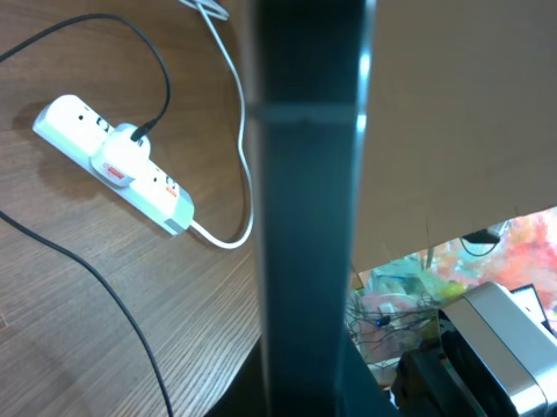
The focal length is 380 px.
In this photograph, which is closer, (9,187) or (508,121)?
(9,187)

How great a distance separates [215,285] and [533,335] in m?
0.471

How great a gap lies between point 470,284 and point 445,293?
6.96 inches

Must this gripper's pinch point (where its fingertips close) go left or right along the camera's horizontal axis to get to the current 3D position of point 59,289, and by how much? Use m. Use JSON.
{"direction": "left", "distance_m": 0.211}

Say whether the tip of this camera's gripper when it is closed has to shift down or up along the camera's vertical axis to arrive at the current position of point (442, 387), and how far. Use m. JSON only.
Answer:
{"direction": "down", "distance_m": 0.047}

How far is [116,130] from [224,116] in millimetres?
336

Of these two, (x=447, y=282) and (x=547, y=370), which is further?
(x=447, y=282)

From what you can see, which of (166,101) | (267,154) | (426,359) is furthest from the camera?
(166,101)

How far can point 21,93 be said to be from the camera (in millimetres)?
408

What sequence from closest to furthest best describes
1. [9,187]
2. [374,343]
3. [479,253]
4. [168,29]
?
[9,187]
[168,29]
[479,253]
[374,343]

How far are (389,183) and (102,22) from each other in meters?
0.667

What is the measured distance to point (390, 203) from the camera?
93.1 centimetres

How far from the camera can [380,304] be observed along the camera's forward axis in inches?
103.52

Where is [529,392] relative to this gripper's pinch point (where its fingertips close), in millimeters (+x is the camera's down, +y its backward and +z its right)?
(21, -10, 68)

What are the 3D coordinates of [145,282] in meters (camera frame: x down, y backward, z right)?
(0.086, -0.450, -0.154)

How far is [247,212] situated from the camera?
2.254 ft

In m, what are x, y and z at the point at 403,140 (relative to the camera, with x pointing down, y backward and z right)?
(-0.160, -0.867, 0.295)

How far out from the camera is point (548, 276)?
2.256 meters

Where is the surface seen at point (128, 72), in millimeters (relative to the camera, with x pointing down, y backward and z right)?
(-197, -558, -216)

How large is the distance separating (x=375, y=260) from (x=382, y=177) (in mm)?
237

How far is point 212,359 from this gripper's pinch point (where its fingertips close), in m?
0.437

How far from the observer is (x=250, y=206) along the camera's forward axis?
2.305 ft

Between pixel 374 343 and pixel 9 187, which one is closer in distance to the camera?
pixel 9 187

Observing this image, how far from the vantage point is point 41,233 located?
14.64 inches

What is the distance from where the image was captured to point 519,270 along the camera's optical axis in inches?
90.38

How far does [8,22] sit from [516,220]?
2532mm

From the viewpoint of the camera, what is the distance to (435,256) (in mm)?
2430
